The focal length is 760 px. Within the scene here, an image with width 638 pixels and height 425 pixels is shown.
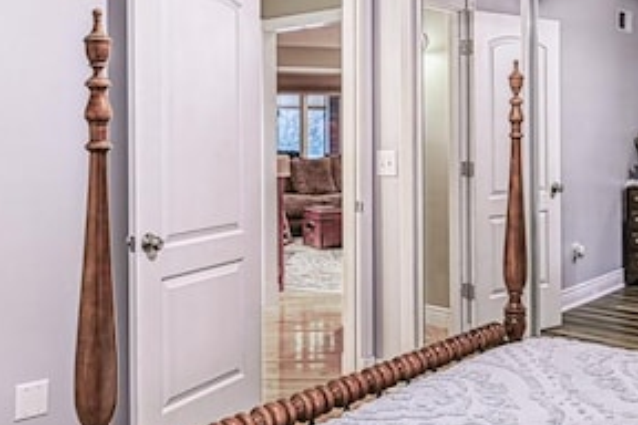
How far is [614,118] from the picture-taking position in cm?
317

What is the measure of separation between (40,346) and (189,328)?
55 centimetres

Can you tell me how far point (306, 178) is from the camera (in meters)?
9.40

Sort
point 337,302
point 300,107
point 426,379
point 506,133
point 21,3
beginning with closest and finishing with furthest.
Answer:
point 426,379, point 21,3, point 506,133, point 337,302, point 300,107

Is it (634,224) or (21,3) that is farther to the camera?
(634,224)

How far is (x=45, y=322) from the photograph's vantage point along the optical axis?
2669 millimetres

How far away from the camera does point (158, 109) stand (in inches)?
107

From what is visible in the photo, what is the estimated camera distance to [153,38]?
2.68 meters

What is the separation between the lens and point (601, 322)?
3316 mm

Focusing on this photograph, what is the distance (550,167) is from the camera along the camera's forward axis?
340 cm

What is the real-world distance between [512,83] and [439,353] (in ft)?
3.11

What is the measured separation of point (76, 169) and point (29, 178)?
17 cm

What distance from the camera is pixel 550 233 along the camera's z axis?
135 inches

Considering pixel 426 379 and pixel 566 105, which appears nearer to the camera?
pixel 426 379

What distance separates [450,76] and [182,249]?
1.62 meters

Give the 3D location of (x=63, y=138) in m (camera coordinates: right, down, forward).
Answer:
(-0.90, -0.26, 2.63)

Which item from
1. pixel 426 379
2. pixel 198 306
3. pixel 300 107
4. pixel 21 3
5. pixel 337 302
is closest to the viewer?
pixel 426 379

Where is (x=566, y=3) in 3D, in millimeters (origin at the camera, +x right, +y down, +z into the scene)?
(1086, -923, 3262)

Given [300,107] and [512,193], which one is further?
[300,107]

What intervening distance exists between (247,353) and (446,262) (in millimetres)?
1134

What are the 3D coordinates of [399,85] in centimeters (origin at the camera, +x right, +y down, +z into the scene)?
(40, -64, 376)

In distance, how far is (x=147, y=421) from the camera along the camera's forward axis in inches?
110

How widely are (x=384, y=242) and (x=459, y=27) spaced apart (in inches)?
45.0
